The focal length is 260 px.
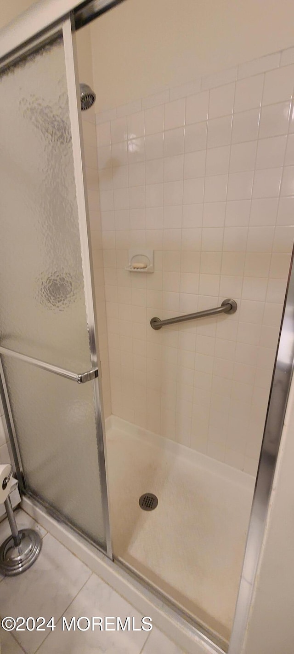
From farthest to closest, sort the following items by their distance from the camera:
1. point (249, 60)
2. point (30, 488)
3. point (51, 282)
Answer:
point (30, 488) → point (249, 60) → point (51, 282)

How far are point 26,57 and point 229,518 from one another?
1861 millimetres

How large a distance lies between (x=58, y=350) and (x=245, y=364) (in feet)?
2.92

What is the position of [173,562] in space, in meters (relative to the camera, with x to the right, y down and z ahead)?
(0.11, 0.99, 1.08)

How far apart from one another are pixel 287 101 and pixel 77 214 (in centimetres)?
92

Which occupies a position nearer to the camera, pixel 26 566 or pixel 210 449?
pixel 26 566

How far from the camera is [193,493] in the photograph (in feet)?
4.59

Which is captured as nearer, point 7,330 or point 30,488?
point 7,330

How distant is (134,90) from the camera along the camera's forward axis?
123 cm

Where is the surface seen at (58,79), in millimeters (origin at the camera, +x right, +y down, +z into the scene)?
(-199, -555, 574)

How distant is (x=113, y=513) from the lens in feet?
4.25

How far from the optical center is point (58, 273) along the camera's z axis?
76 cm

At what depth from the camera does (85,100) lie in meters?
0.97

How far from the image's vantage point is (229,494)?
1392 millimetres

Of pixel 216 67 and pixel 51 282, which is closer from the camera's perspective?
pixel 51 282

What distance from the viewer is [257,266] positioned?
112cm

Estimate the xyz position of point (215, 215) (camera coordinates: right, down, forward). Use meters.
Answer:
(0.31, -0.51, 1.16)

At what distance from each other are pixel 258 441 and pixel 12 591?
1227mm

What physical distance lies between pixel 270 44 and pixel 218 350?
3.93ft

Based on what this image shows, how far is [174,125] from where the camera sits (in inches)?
45.9

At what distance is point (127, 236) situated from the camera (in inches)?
57.2

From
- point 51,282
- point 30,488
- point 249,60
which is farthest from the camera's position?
point 30,488

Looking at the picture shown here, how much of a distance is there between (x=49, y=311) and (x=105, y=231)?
0.87 m
